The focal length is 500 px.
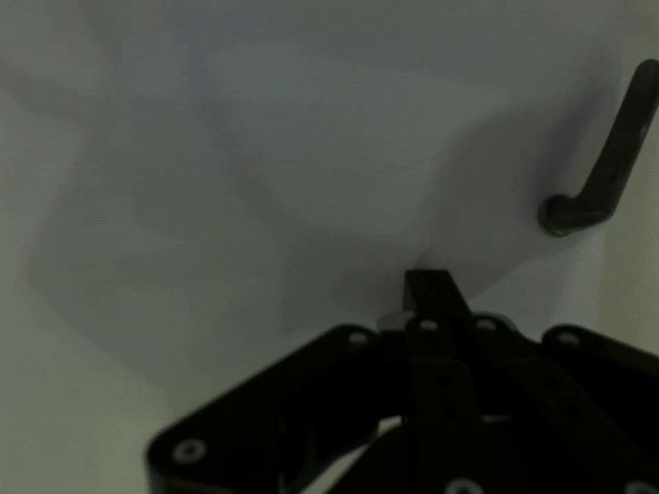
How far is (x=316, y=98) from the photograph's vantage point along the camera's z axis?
0.166m

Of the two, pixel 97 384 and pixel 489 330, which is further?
pixel 97 384

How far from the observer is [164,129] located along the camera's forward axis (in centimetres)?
16.5

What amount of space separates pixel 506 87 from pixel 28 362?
0.187m

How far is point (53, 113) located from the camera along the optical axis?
163mm

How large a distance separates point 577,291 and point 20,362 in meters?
0.197

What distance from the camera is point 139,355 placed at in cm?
17.5

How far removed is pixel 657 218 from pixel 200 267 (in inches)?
6.33

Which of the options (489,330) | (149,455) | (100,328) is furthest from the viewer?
(100,328)

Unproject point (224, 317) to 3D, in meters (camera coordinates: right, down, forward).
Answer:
(-0.036, 0.024, 0.175)

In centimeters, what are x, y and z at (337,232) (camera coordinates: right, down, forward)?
(0.3, -0.5, 17.2)

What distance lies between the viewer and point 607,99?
0.559ft

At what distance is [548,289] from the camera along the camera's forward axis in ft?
0.590

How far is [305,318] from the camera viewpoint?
176 mm

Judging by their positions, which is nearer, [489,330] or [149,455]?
[149,455]

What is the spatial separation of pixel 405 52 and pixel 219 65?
0.199ft

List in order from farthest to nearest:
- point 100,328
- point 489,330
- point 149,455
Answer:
point 100,328 → point 489,330 → point 149,455

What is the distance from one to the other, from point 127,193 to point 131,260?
23 mm

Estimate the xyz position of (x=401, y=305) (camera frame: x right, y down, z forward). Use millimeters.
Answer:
(25, 20, 175)

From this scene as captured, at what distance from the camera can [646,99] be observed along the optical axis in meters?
0.155

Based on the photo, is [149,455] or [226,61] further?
[226,61]

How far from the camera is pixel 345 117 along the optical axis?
0.548ft
